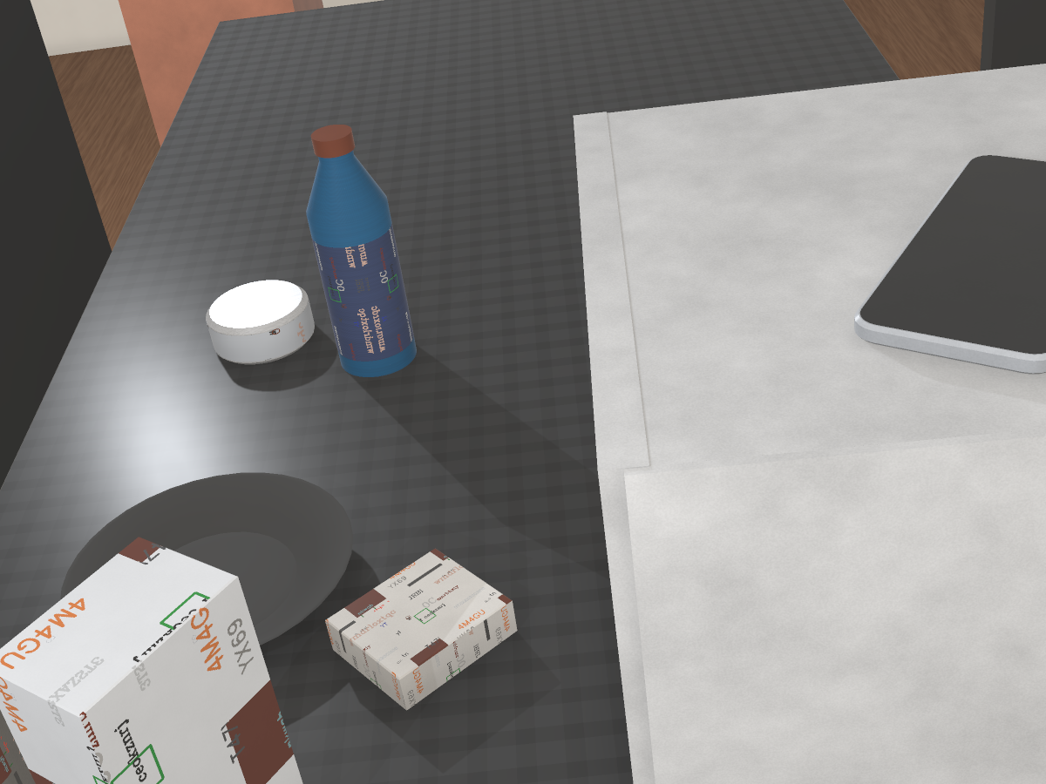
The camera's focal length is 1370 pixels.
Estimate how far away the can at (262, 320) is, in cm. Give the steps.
Actual span ≈ 8.3 cm
Opposite edges: (210, 334), (311, 309)
Span in the image = √((311 − 210)² + (334 − 309)²) = 104 px
Distance from the camera = focal length × actual span ÷ span in the image = 1370 × 8.3 ÷ 104 = 109.3 cm
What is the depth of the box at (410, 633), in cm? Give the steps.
Actual span ≈ 8.9 cm
Opposite edges: (359, 670), (482, 581)
Span in the image = √((482 − 359)² + (670 − 581)²) = 152 px
Distance from the camera = focal length × actual span ÷ span in the image = 1370 × 8.9 ÷ 152 = 80.2 cm
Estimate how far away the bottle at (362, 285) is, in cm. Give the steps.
Actual span ≈ 19.8 cm
Opposite edges: (330, 126), (380, 375)
Span in the image = √((380 − 330)² + (375 − 126)²) = 254 px
Distance from the camera = focal length × actual span ÷ span in the image = 1370 × 19.8 ÷ 254 = 106.8 cm
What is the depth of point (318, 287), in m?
1.212
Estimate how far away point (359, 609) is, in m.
0.817
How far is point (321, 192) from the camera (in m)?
1.005
